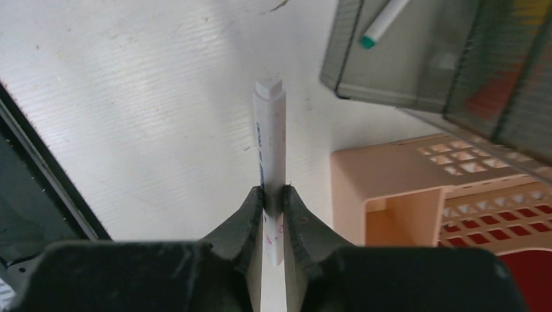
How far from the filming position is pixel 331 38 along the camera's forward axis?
0.771ft

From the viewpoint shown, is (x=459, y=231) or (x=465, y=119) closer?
(x=465, y=119)

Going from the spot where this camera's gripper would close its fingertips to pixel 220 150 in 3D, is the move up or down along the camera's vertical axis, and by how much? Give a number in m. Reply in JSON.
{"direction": "up", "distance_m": 0.025}

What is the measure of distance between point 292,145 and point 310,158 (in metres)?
0.024

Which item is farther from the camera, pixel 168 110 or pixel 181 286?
pixel 168 110

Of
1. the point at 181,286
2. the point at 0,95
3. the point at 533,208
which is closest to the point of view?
the point at 181,286

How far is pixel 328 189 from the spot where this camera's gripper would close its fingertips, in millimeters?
163

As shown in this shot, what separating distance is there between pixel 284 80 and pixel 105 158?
18.0 centimetres

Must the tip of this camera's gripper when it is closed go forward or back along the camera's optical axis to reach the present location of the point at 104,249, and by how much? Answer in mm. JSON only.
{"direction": "back", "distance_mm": 115}

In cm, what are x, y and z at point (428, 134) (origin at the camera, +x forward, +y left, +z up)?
(28.9, -15.7, 2.5)

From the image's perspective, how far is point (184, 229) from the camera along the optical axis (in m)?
0.301

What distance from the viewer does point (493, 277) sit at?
3.1cm

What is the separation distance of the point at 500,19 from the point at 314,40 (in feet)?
0.414

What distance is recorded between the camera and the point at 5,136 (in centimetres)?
24.2

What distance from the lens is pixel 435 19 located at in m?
0.240

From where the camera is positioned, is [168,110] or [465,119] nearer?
[465,119]

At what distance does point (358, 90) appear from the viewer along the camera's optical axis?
0.854 ft

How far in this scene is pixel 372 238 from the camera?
281 mm

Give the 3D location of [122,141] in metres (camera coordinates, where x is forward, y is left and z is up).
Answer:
(0.254, 0.141, 0.016)

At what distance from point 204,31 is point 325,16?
99mm

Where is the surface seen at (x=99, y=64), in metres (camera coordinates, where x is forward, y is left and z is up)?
(0.226, 0.144, 0.076)

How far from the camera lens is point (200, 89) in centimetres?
24.4

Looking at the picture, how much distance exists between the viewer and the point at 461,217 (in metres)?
0.292

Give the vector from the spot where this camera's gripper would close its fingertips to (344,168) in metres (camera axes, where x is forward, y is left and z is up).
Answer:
(0.102, -0.062, 0.009)

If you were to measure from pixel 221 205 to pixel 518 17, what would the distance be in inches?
10.65

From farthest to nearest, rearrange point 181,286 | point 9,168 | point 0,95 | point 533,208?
1. point 533,208
2. point 9,168
3. point 0,95
4. point 181,286

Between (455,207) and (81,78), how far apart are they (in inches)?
15.14
